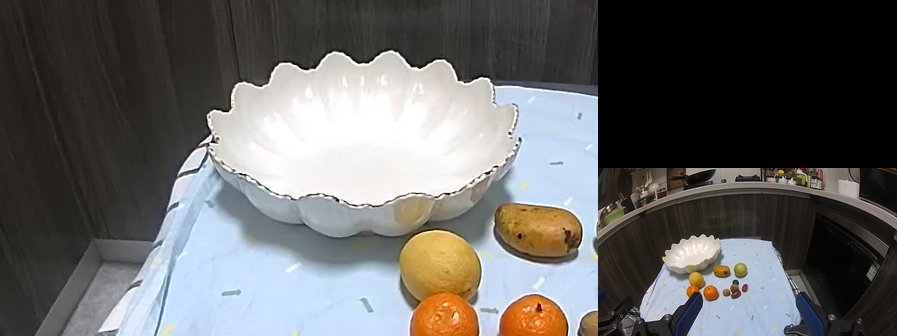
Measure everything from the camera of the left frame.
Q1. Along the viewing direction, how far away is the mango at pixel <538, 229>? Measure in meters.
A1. approx. 0.412 meters

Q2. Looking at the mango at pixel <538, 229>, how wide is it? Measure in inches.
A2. approx. 1.7 inches

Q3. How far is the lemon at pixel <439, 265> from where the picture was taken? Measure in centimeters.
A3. approx. 36.8 centimeters

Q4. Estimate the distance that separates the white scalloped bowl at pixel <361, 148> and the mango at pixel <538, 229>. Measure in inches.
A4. approx. 8.5 inches

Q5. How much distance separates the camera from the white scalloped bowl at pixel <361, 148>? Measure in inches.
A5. approx. 22.3 inches

